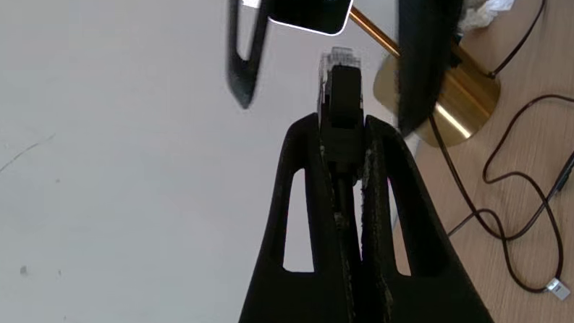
### Depth reading at pixel [263, 110]? Tell me briefly.
It's 52.3 centimetres away.

### What's the range from the camera to pixel [477, 172]? Tell me briefly.
Around 52.0 centimetres.

### Tell me how far into the scene pixel [219, 106] sits, measured from the camera. Tell me briefly.
About 49.6 centimetres from the camera.

### Distance from pixel [511, 246] to pixel [230, 118]? Tell me briefly.
Best guess: 30.1 centimetres.

### What's the distance from my viewpoint to pixel [45, 38]? Tell me briefly.
I'd estimate 42.1 centimetres.

### In this picture, how far from the camera is pixel [230, 118]? Tell me briefly.
Approximately 49.9 centimetres.

### Work out which of pixel [511, 246] and pixel [299, 227] is closer to the camera. Tell me briefly.
Pixel [511, 246] is closest.

